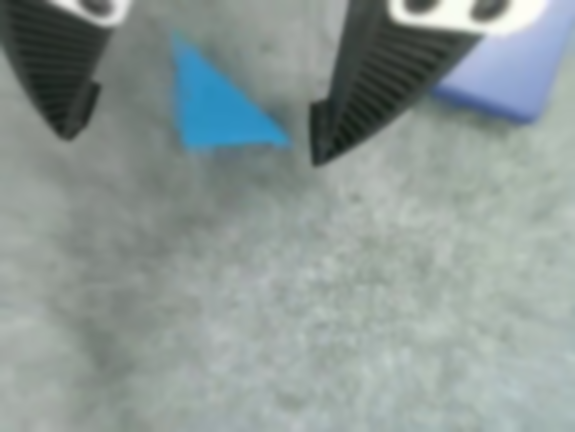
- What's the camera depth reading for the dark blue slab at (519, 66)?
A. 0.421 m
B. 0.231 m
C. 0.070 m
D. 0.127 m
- D.
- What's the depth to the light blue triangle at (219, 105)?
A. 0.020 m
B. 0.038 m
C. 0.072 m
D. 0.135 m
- D.
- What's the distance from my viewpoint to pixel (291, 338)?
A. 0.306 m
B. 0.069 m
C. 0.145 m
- C.
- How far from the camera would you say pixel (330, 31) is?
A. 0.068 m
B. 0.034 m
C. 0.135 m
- C.
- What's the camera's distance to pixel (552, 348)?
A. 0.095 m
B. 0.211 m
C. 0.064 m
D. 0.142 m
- D.
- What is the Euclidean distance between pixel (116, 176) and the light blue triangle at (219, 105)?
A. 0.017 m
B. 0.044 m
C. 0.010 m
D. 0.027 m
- B.
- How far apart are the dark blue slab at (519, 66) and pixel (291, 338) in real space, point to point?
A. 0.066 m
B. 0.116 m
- B.
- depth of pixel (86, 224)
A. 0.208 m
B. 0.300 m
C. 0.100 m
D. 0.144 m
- D.
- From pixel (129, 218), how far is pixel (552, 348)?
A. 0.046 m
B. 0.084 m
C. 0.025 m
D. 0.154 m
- D.
